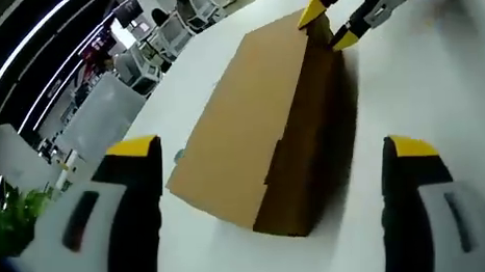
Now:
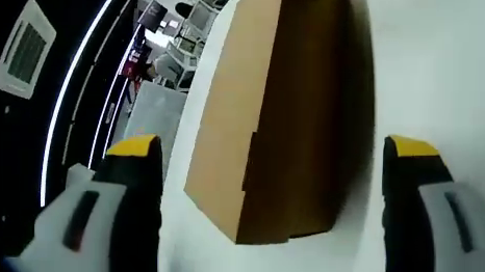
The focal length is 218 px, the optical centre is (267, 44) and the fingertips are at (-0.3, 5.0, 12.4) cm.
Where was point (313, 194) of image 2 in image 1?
[303, 202]
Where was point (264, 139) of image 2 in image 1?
[282, 153]
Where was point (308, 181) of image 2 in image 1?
[302, 190]
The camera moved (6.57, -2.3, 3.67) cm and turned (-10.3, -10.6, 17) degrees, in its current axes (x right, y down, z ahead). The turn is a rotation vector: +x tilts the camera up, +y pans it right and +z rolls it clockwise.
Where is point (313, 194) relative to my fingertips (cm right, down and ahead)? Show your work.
Match in image 1: (303, 202)
Lens distortion: too large to triangulate
Depth by eye ≈ 14.2 cm
Right of the camera ≈ 3.7 cm
Down from the camera ≈ 12.1 cm
Offset = (right, down, depth) - fingertips = (3.7, 12.1, 14.2) - (-0.3, 5.0, 12.4) = (4.0, 7.1, 1.8) cm
If I closed now, would that point be between the fingertips? no
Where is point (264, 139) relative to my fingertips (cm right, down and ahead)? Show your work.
Match in image 1: (282, 153)
Lens distortion: significant, but it mostly cancels in the depth
Corrected for the turn = (282, 153) rotated by (10.3, 10.6, -17) degrees = (346, 97)
Disparity in x = 346 - 264 = 82 px
Pixels from centre = 346 - 267 = 79 px
Depth = (focal length × move right - pixels from centre × move ahead) / disparity = (218 × 6.57 - 79 × 3.67) / 82 = (1432.26 - 289.93) / 82 = 1142.33 / 82 = 13.9 cm
Right of the camera ≈ -0.2 cm
Down from the camera ≈ 6.5 cm
Offset = (right, down, depth) - fingertips = (-0.2, 6.5, 13.9) - (-0.3, 5.0, 12.4) = (0.1, 1.5, 1.5) cm
If I closed now, would that point be between the fingertips? maybe
